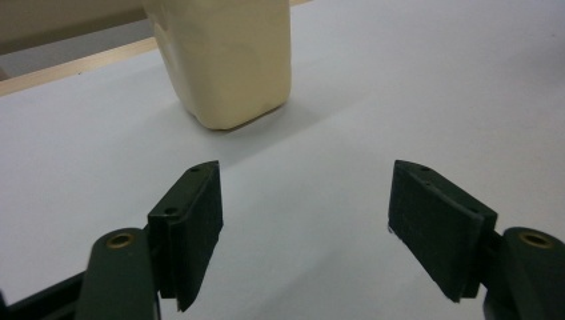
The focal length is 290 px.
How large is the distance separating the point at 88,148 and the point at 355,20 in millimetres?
344

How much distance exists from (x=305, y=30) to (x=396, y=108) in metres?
0.187

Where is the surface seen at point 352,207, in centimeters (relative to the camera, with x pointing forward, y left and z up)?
(17.7, -4.3, -2.9)

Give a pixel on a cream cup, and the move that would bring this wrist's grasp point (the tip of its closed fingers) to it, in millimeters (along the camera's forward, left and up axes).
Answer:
(223,60), offset (69, 47, 70)

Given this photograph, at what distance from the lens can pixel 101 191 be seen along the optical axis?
196mm

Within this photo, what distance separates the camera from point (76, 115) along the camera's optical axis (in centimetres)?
26.1

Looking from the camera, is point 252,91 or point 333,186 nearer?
point 333,186

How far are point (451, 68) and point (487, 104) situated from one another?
2.42 inches

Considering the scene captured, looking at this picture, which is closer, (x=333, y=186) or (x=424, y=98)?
(x=333, y=186)

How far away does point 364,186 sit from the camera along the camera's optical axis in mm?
188

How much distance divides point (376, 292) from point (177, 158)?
0.159 m

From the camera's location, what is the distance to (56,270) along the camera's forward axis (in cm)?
15.7

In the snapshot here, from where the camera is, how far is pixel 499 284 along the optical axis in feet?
0.205

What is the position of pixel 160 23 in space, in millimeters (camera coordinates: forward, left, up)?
(183, 77, 87)

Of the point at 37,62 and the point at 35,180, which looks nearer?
the point at 35,180

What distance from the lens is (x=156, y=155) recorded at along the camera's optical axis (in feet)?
0.715

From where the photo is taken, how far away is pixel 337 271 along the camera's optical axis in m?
0.150

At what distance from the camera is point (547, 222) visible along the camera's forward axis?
16.2 centimetres
